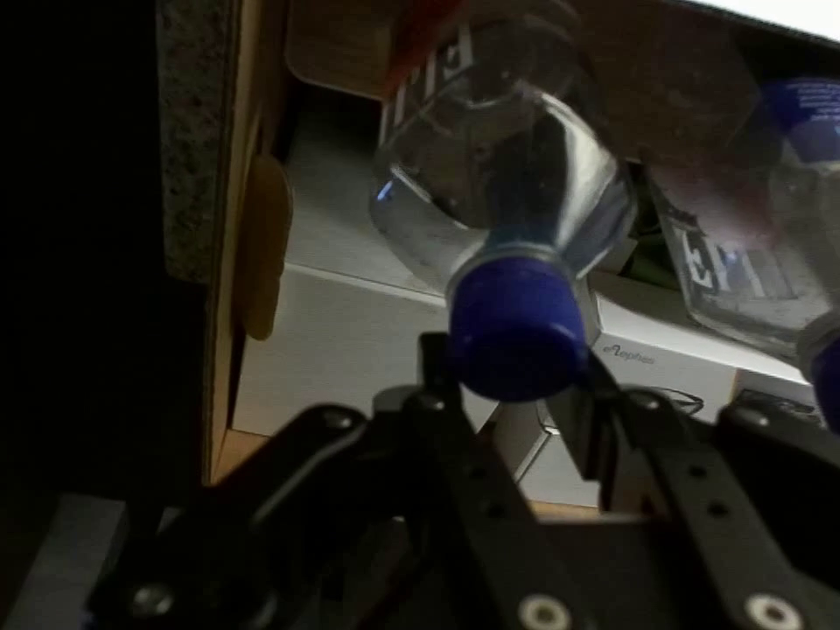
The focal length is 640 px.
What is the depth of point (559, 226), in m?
0.18
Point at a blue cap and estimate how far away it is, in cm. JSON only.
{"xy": [514, 338], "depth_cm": 15.0}
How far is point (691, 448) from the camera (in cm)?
10.5
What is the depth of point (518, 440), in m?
0.40
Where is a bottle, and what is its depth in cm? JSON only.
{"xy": [503, 198], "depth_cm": 18.1}
